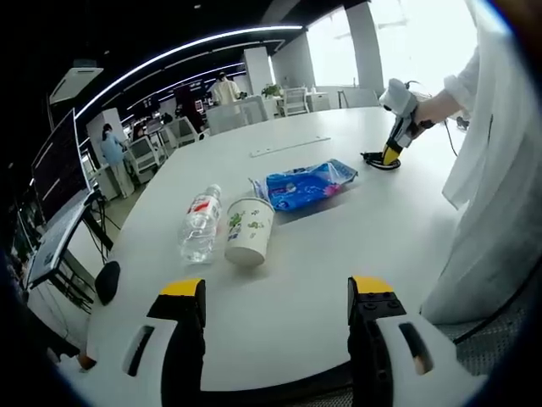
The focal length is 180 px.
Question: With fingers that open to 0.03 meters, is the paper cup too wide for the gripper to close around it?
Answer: Yes.

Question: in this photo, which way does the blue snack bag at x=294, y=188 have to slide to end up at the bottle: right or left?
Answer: Left.

